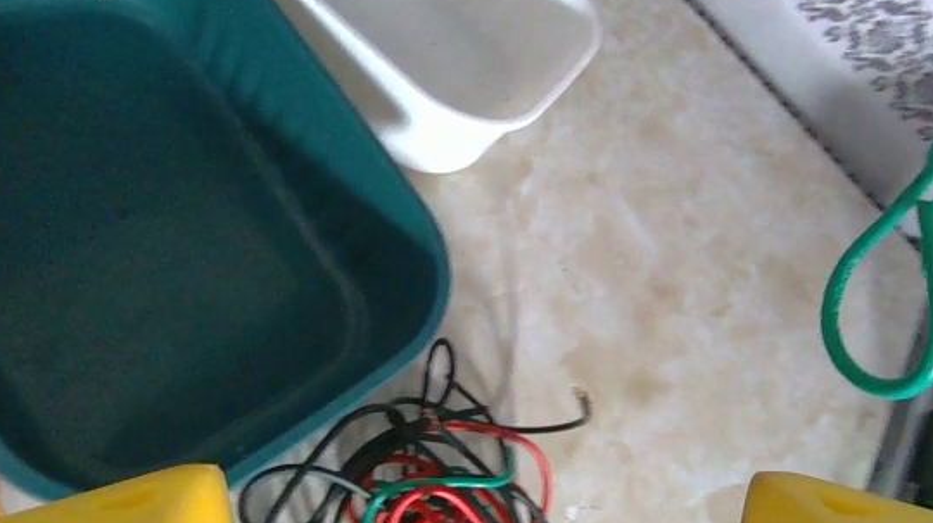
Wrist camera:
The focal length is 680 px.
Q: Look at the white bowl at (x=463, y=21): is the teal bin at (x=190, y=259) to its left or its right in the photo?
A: Left
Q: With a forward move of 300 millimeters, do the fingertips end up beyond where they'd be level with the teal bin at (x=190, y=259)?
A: Yes
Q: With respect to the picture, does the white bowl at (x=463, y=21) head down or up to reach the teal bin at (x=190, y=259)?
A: Down
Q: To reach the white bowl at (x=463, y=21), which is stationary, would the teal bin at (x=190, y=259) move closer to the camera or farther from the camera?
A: Farther
